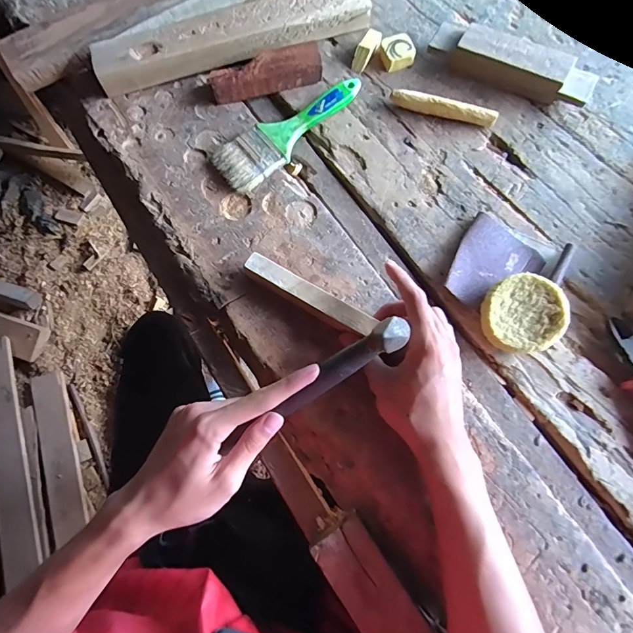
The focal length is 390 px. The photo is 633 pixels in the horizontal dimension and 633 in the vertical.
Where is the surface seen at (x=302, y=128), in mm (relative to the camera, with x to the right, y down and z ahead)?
(-18, -217, 455)

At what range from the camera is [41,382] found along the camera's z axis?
3.478 feet

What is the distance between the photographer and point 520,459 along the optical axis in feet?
1.177

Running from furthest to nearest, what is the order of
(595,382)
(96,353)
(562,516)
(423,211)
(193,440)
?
(96,353) → (423,211) → (595,382) → (562,516) → (193,440)

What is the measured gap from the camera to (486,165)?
45.5 centimetres

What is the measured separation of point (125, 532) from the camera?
0.273 meters

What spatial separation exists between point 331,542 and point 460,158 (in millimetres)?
425

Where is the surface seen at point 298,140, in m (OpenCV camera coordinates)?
(-0.022, -0.208, 0.468)

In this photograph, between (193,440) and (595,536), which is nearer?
(193,440)

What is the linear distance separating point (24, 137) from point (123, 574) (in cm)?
138.4

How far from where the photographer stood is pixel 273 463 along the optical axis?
37.3 centimetres

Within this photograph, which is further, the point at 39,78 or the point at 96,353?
the point at 96,353

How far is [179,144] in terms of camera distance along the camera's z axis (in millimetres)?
461

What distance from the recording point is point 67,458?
98.7cm

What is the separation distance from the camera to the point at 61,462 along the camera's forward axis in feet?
3.224

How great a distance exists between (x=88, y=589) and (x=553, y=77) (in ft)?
2.160

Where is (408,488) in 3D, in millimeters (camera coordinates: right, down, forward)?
(82, 156, 348)

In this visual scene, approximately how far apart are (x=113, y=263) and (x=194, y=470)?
1066mm

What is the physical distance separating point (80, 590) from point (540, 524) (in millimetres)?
377

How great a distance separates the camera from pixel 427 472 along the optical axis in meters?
0.314

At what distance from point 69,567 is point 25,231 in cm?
125.6

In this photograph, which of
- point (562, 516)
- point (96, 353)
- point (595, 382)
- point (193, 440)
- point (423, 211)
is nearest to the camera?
point (193, 440)
